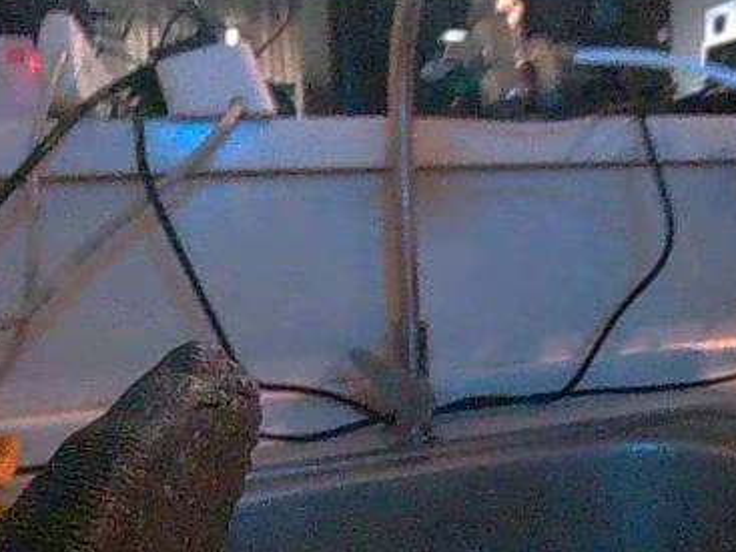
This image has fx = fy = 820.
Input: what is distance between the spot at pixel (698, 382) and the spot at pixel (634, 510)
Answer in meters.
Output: 0.169 m
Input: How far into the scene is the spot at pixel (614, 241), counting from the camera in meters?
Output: 0.648 m
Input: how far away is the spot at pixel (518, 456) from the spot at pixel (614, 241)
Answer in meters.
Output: 0.208 m
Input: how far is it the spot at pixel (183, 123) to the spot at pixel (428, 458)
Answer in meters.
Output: 0.274 m
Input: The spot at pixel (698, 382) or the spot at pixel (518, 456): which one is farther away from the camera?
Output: the spot at pixel (698, 382)
